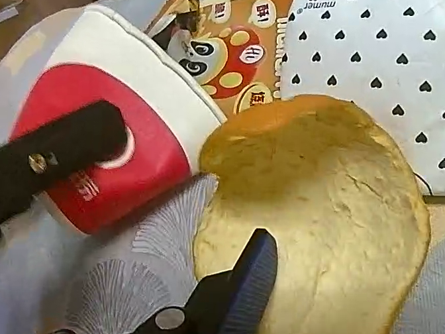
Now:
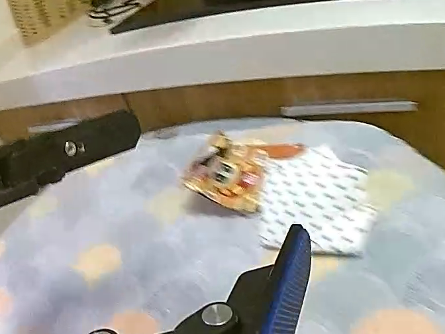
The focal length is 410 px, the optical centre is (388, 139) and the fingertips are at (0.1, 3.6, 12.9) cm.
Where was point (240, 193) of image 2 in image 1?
[235, 85]
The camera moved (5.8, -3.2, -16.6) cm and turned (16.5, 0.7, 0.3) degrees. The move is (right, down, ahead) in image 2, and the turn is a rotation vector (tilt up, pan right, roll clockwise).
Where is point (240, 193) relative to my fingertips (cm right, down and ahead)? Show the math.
Same point in image 1: (235, 85)
Lens distortion: too large to triangulate
Depth by eye: about 33.2 cm
Right of the camera: about -12.7 cm
Down from the camera: about 4.6 cm
From the fingertips = (right, down, depth) - fingertips = (-12.7, 4.6, 33.2) - (0.1, 3.6, 12.9) = (-12.8, 1.0, 20.3) cm
Between the fingers? no
